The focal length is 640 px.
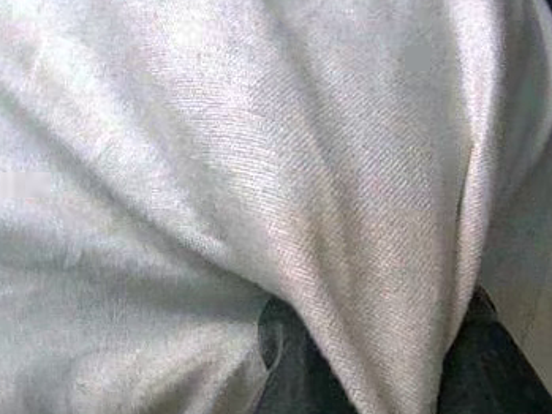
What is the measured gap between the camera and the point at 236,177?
7.7 cm

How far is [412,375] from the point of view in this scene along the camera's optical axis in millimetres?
64

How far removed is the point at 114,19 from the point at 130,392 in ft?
0.182

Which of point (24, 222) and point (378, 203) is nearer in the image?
point (378, 203)

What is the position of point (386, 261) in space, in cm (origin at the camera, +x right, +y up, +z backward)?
(1.2, -0.6, -7.0)

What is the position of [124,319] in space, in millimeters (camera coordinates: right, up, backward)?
(-23, -18, -100)

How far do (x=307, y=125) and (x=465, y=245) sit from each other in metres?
0.024

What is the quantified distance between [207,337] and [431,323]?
0.142ft

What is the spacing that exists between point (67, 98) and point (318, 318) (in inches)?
2.09

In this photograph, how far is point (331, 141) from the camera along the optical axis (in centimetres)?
7.7

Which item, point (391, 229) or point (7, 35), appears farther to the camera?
point (7, 35)

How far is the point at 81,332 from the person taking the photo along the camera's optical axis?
4.00 inches

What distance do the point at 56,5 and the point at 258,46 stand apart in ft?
0.114

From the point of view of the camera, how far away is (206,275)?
93 mm

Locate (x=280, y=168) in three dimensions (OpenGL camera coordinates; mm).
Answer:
(1, 4, -75)

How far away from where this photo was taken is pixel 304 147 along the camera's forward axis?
0.249ft

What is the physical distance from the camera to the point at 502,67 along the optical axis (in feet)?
0.314

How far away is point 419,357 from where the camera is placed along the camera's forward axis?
0.212 feet

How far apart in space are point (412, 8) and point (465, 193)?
0.111 ft

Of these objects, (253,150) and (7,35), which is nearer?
(253,150)

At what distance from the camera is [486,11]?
0.102m
